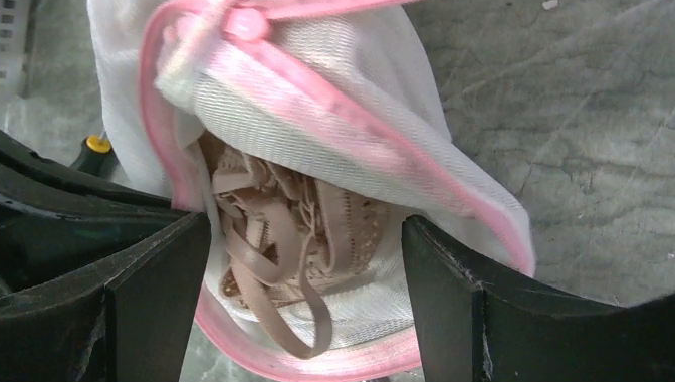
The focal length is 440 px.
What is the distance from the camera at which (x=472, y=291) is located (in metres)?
0.08

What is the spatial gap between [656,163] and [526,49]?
0.05 meters

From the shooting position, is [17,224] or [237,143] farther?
[17,224]

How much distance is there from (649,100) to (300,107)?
105mm

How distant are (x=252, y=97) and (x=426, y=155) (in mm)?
48

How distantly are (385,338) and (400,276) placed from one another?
2.9cm

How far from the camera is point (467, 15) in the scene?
6.04 inches

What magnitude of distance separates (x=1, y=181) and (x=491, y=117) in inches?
6.48

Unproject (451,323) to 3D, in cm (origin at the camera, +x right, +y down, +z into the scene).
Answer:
(2.4, 2.8, 9.6)

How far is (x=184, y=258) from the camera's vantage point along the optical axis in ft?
0.40

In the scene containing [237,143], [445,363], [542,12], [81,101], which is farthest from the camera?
[81,101]

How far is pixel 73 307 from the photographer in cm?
7.0

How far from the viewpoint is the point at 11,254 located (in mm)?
147

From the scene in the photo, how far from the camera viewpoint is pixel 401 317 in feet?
0.58

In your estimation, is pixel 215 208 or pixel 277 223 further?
pixel 215 208

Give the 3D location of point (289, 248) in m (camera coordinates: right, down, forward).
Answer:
(-0.018, 0.021, 0.162)

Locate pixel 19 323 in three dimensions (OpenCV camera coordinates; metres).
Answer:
(-0.042, 0.017, 0.056)

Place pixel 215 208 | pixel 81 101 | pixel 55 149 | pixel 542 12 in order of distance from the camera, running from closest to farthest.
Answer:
pixel 542 12, pixel 215 208, pixel 81 101, pixel 55 149

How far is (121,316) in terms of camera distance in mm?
84

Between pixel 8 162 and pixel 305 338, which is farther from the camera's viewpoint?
pixel 305 338

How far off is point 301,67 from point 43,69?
0.29m

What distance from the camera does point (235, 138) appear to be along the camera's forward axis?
0.12 metres

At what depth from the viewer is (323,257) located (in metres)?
0.16
